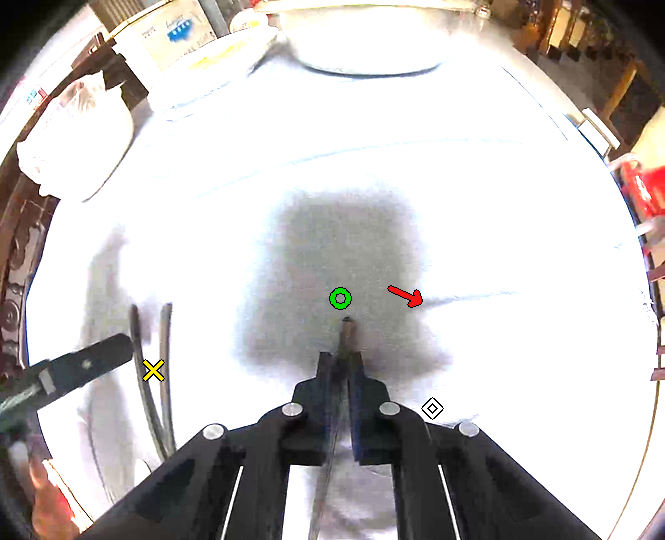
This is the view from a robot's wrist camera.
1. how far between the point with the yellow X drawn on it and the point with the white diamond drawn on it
7.0 in
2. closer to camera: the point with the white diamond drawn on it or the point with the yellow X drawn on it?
the point with the white diamond drawn on it
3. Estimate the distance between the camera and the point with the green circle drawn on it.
5.3 in
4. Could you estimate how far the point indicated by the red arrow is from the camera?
5.1 in
